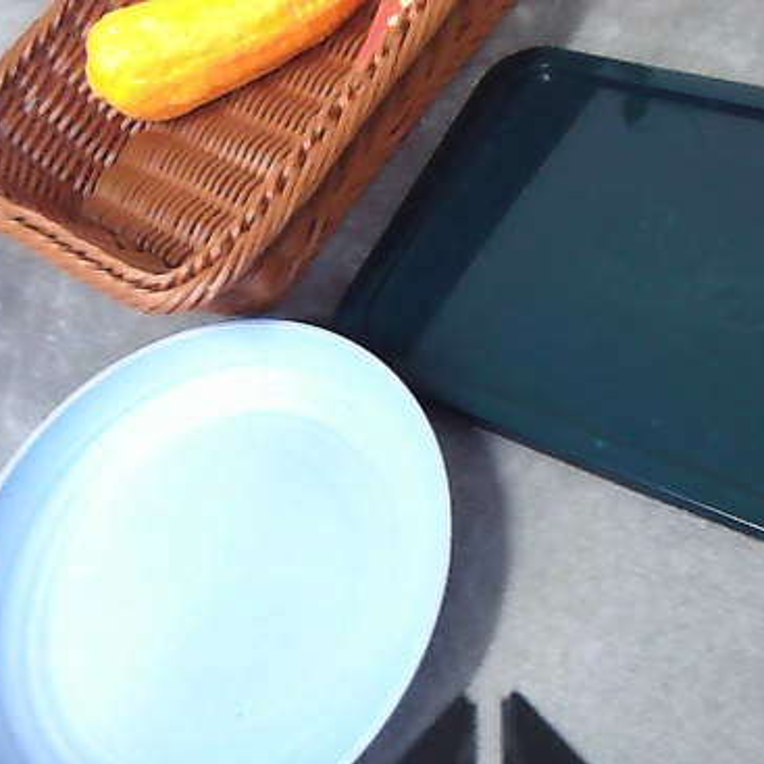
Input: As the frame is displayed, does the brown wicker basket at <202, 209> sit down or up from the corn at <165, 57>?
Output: down
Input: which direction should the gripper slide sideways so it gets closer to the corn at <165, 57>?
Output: left
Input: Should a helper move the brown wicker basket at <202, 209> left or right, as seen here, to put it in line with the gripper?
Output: right
